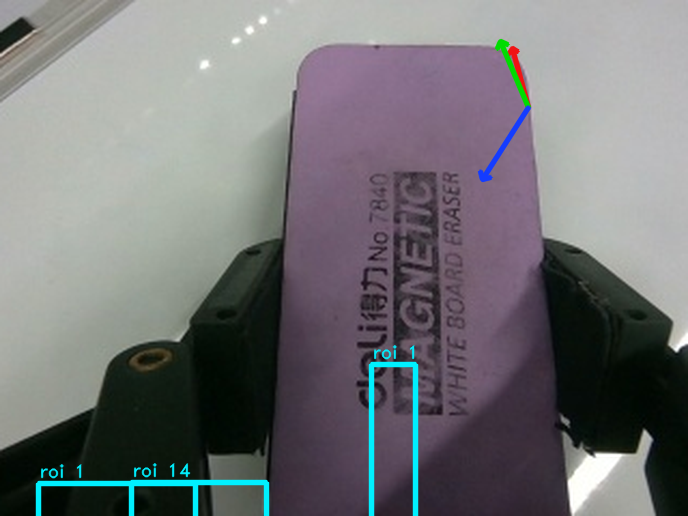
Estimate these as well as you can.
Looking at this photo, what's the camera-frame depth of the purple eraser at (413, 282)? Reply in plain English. That's 3.2 inches.
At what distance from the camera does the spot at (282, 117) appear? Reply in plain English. Roughly 5.4 inches from the viewpoint.
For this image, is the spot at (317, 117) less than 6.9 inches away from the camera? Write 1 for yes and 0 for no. 1
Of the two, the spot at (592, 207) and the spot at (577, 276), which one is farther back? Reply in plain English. Probably the spot at (592, 207).
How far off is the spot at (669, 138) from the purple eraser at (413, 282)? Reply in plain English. approx 3.8 inches
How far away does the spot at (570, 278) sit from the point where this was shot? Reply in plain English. Maybe 2.9 inches.
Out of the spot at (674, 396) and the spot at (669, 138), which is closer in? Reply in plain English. I'd say the spot at (674, 396).
